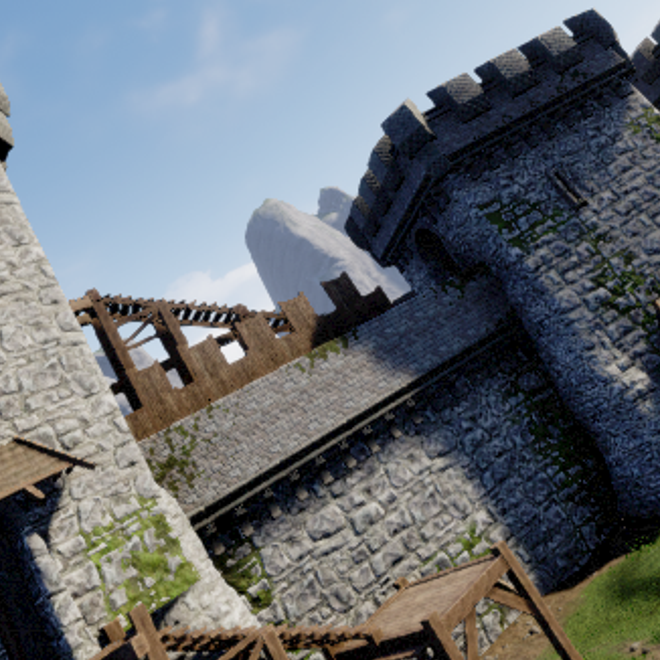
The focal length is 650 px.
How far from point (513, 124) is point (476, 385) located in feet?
34.7

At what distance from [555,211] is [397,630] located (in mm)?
16578

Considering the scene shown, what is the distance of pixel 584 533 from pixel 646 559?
296cm

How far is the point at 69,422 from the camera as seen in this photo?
1642 cm

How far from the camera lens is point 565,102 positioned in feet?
88.4

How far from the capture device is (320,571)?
20610 millimetres

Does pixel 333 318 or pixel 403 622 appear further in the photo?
pixel 333 318

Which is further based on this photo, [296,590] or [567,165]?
[567,165]

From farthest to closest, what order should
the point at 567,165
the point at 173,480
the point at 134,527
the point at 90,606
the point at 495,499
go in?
the point at 567,165 → the point at 495,499 → the point at 173,480 → the point at 134,527 → the point at 90,606

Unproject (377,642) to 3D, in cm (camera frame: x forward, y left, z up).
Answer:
(1627, -94, -687)

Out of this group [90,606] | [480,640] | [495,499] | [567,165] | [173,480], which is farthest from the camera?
[567,165]

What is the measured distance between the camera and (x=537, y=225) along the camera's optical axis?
25667mm

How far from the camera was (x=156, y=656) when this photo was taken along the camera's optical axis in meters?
13.5

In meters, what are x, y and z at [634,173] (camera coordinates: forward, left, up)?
(26.90, -12.13, 6.51)

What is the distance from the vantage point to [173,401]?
825 inches

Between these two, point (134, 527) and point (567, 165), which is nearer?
point (134, 527)

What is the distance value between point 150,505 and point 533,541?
13.2 meters

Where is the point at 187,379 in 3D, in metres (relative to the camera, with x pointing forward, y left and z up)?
(23.61, 5.24, -1.67)

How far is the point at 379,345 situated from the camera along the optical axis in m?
23.7

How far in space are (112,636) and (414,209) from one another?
66.8ft

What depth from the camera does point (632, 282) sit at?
83.7 ft

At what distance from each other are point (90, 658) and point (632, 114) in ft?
89.7

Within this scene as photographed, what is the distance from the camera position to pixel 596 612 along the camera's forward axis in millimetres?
20543
